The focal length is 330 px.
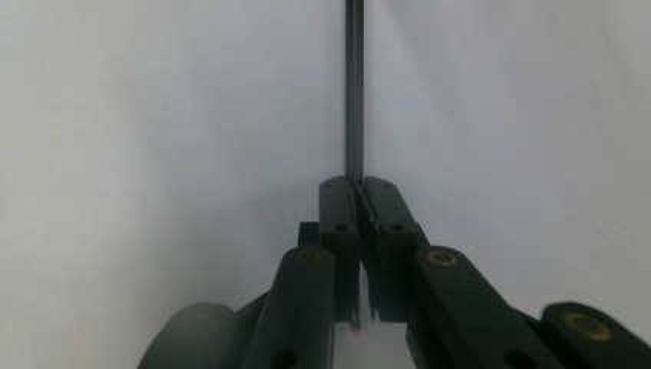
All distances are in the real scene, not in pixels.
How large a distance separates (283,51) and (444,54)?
5.3 cm

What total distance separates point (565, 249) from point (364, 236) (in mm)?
72

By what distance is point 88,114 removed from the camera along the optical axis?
0.376 ft

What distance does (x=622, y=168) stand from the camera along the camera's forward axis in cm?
10.6

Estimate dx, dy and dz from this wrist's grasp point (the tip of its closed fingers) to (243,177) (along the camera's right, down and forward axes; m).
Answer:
(-0.036, -0.011, 0.000)

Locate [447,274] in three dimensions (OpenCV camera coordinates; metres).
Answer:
(0.024, 0.018, 0.066)

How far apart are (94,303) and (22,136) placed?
64 mm

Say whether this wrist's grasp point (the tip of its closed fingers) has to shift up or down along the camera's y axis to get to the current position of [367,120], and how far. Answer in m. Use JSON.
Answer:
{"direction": "up", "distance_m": 0.029}

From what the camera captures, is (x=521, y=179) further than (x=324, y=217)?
Yes

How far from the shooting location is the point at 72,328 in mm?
118

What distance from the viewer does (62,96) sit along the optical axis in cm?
11.5

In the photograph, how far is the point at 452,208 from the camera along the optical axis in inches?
4.30

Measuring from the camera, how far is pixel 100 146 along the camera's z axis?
115mm

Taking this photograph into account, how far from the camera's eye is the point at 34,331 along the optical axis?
0.119m

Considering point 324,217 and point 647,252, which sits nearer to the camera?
point 324,217

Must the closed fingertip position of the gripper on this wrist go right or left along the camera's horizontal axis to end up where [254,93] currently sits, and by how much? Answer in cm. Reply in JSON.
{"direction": "left", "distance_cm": 3.2}

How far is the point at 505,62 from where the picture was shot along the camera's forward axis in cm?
10.6

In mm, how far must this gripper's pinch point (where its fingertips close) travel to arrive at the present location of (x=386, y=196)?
28

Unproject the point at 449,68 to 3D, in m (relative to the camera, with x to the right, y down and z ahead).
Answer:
(0.040, -0.038, 0.107)

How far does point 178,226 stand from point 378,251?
73mm

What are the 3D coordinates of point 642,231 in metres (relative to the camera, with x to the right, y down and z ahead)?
(0.102, 0.015, 0.106)

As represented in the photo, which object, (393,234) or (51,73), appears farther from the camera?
(51,73)

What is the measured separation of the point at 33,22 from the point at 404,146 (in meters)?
0.134

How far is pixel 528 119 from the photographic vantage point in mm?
107

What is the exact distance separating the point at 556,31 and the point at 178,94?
0.125 m
